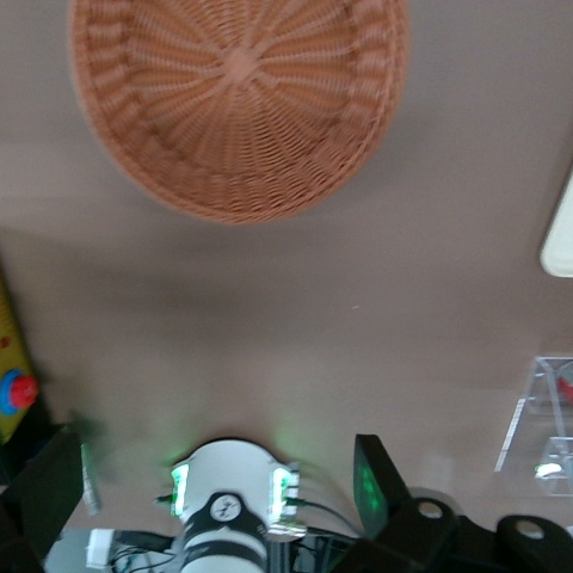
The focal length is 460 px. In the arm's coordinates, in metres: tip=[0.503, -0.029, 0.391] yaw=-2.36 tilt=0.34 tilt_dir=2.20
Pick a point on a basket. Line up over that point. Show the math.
Basket: at (241, 108)
Going straight down, the gripper lands at: (260, 170)
Offset right in the picture ≈ -0.019 m
Offset up in the picture ≈ 0.064 m
Picture right, in the arm's axes = (cos(yaw), sin(yaw)) = (cos(-2.36), sin(-2.36)) = (-0.710, -0.704)
Picture up, in the arm's axes = (-sin(yaw), cos(yaw)) = (0.704, -0.710)
Move = offset right * picture right + offset up * picture up = -0.019 * (-0.710, -0.704) + 0.064 * (0.704, -0.710) = (0.059, -0.032) m
Target = tip + move = (0.503, -0.029) + (0.059, -0.032) = (0.562, -0.061) m
Length of the move = sqrt(0.059^2 + (-0.032)^2) = 0.067 m
Lined up already (within 0.02 m)? 0.067 >= 0.02, so no
